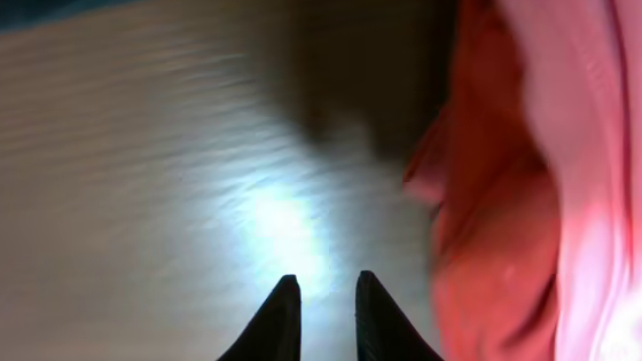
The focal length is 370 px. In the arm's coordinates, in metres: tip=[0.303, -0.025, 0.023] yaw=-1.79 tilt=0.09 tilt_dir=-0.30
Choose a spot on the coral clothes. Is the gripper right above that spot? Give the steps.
Coral clothes: pixel (558, 169)
Going straight down, the gripper lands at: (325, 233)
Error right in the image ≈ 0.063 m
Error up in the image ≈ 0.030 m
Image right, in the arm's axes = (cos(yaw), sin(yaw)) = (cos(-1.79), sin(-1.79)) = (-0.217, -0.976)
Image up, in the arm's axes = (-sin(yaw), cos(yaw)) = (0.976, -0.217)
Move = error right × image right + error up × image up = 0.063 × (-0.217, -0.976) + 0.030 × (0.976, -0.217) = (0.016, -0.068) m
New position = tip + move = (0.303, -0.025) + (0.016, -0.068) = (0.319, -0.093) m
Length of the move = √(0.016² + (-0.068)²) = 0.070 m
Lined up (within 0.02 m)? 0.070 ≥ 0.02, so no
